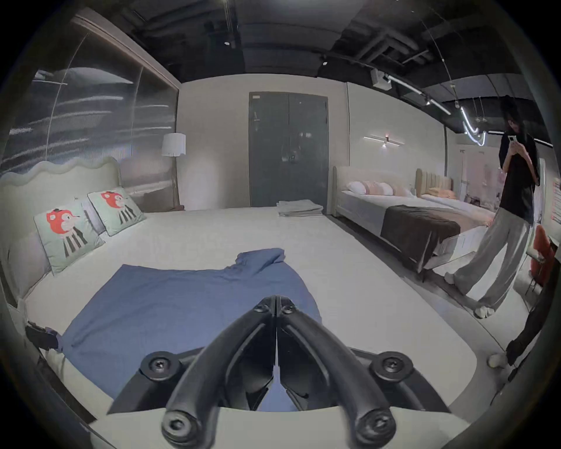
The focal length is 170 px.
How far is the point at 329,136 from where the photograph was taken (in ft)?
8.879

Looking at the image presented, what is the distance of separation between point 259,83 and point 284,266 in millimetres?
3243

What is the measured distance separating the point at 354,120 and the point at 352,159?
2.615 feet

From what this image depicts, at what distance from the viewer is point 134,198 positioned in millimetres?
1501

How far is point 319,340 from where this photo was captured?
6.3 centimetres

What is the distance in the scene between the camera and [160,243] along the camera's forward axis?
673 mm

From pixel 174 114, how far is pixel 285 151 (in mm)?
2225

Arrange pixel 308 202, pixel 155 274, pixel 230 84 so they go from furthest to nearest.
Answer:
pixel 230 84 → pixel 308 202 → pixel 155 274

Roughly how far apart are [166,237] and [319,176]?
2726 millimetres

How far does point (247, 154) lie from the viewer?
267.4 centimetres

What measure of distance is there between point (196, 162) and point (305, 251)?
2814mm

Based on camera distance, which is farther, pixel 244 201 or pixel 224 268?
pixel 244 201

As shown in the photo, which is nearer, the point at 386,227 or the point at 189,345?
the point at 189,345

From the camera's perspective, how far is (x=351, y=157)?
2.842 m

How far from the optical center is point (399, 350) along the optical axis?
0.206 m

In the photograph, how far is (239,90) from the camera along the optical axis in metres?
2.279

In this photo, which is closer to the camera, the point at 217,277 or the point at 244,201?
the point at 217,277

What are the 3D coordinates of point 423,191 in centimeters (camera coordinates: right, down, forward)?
(351.5, -82.3, 302.7)

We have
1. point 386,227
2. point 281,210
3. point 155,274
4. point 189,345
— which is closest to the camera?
point 189,345

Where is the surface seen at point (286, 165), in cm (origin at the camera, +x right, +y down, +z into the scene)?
(10.5, -106.2, 281.2)

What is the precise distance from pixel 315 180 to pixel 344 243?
8.058ft

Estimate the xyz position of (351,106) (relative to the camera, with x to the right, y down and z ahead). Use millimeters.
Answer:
(1386, -2322, 2522)

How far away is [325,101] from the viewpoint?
2485 millimetres
